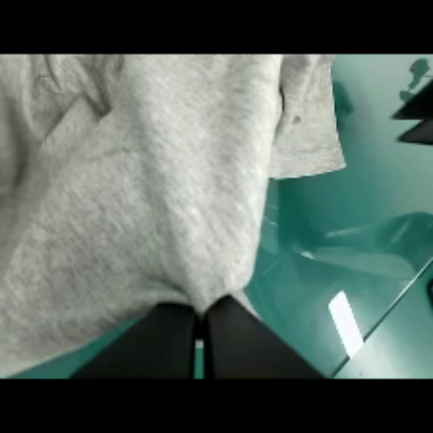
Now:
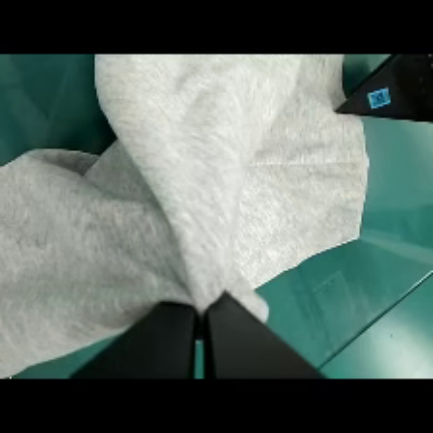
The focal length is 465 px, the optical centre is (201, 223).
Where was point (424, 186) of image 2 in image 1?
[385, 209]
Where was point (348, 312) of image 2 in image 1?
[317, 356]
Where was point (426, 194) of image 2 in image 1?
[388, 217]
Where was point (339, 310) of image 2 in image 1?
[307, 356]
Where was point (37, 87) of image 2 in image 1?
out of view
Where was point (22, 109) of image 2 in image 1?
out of view
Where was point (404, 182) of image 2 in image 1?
[367, 208]
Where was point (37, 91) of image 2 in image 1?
out of view
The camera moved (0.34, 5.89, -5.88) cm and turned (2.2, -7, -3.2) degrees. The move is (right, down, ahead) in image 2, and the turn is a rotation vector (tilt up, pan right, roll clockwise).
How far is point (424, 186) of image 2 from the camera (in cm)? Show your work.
Same point in image 1: (385, 209)
Lens distortion: small
With the camera's turn undone = (385, 209) rotated by (-2.2, 7, 3.2) degrees = (454, 239)
Parallax in y = 239 − 186 = 53 px
Pixels from centre = 239 − 223 = 16 px
Depth = (focal length × move down − pixels from centre × move ahead) / parallax = (465 × 5.89 − 16 × (-5.88)) / 53 = (2738.85 − (-94.08)) / 53 = 2832.93 / 53 = 53.5 cm
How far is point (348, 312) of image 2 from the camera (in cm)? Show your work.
Same point in image 1: (317, 356)
Lens distortion: small
With the camera's turn undone = (317, 356) rotated by (-2.2, 7, 3.2) degrees = (373, 389)
Parallax in y = 389 − 312 = 77 px
Pixels from centre = 389 − 223 = 166 px
Depth = (focal length × move down − pixels from centre × move ahead) / parallax = (465 × 5.89 − 166 × (-5.88)) / 77 = (2738.85 − (-976.08)) / 77 = 3714.93 / 77 = 48.2 cm
